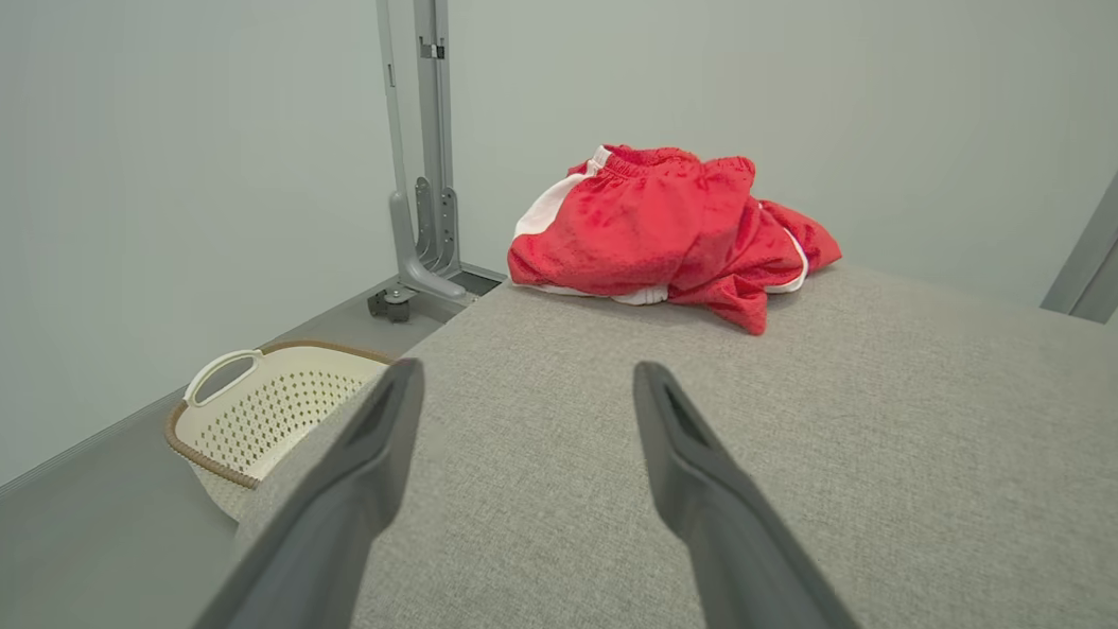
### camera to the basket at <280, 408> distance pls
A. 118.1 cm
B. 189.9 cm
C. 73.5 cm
C

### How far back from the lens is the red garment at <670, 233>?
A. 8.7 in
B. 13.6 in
B

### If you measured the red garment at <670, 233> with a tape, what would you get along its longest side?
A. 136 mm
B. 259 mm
B

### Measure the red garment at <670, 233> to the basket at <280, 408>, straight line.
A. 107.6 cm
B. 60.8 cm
B

